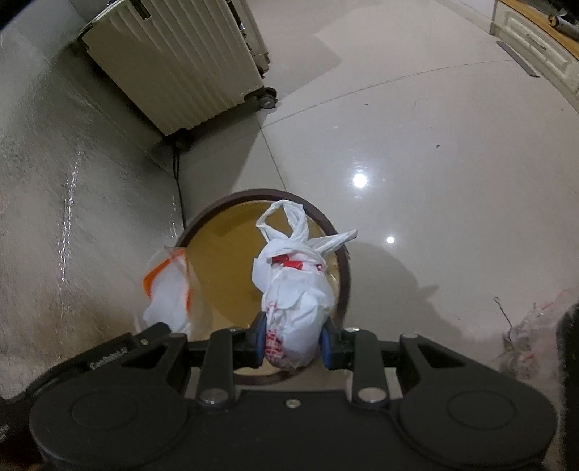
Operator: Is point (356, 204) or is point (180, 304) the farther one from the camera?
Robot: point (356, 204)
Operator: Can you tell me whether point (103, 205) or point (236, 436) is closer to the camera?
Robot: point (236, 436)
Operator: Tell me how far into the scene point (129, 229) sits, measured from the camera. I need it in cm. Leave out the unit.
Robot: 44.4
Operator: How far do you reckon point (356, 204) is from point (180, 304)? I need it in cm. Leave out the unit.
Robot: 48.9
